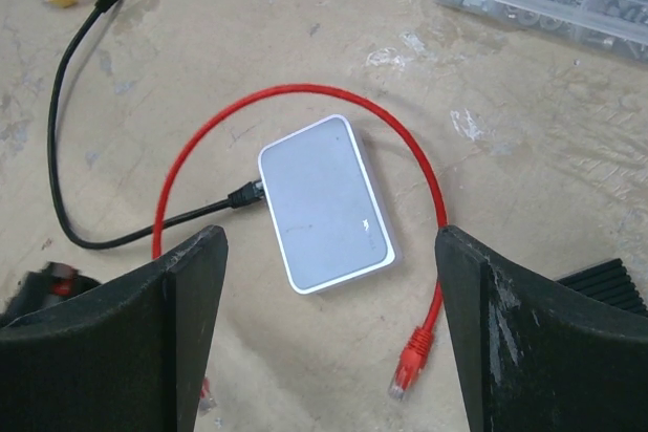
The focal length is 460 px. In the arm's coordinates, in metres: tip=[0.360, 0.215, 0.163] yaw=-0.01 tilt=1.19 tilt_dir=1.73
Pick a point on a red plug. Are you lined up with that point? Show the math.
Red plug: pixel (414, 353)
Spot straight below the gripper: (422, 304)
Gap right in the picture ≈ -0.006 m
Gap up in the picture ≈ -0.028 m
Picture right, in the arm's axes = (cos(yaw), sin(yaw)) = (cos(-0.01), sin(-0.01)) = (1.000, -0.010)
Picture up, in the arm's axes = (-sin(yaw), cos(yaw)) = (0.010, 1.000)
Move = gap right × picture right + gap up × picture up = -0.006 × (1.000, -0.010) + (-0.028) × (0.010, 1.000) = (-0.006, -0.028) m
Goal = tip + move = (0.360, 0.215) + (-0.006, -0.028) = (0.354, 0.187) m
Distance to move = √((-0.006)² + (-0.028)²) = 0.029 m
Lined up (within 0.02 m)? 0.029 ≥ 0.02, so no
